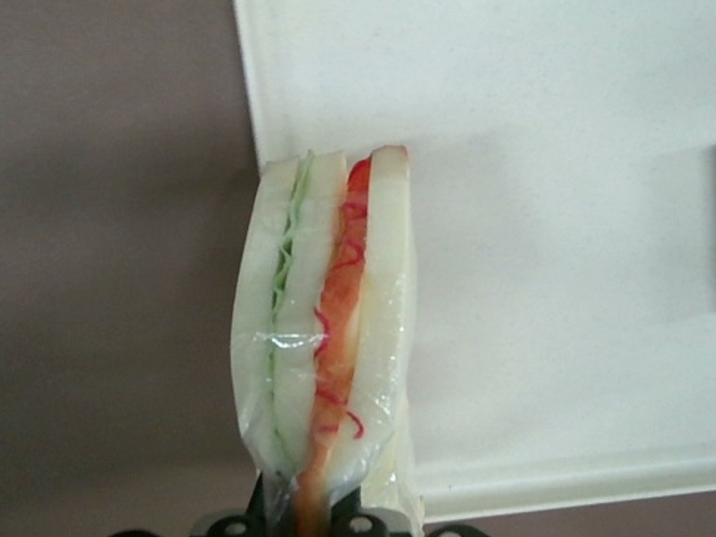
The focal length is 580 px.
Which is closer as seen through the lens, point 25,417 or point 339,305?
point 339,305

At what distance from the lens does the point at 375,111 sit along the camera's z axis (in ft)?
0.724

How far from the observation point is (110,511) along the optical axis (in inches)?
11.17

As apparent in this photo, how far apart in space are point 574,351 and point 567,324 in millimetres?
14

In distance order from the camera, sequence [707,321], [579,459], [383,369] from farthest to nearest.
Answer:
[579,459], [707,321], [383,369]

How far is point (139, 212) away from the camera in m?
0.235

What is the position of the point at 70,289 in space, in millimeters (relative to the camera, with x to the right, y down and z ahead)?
(-120, 9, 246)

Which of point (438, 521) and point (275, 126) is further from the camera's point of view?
point (438, 521)

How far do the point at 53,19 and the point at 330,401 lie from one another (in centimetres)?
17.6

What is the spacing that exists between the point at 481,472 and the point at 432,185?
0.470ft

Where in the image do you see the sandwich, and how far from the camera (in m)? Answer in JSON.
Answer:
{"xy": [327, 330], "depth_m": 0.144}

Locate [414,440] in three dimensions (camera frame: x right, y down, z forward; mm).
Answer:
(27, 80, 269)

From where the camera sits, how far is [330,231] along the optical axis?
0.530ft

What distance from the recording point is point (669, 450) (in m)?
0.274

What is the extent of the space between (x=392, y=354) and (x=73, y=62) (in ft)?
0.547

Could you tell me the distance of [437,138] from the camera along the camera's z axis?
0.224 m

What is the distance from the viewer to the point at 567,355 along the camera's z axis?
0.839 feet

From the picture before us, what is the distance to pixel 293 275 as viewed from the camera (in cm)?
15.4
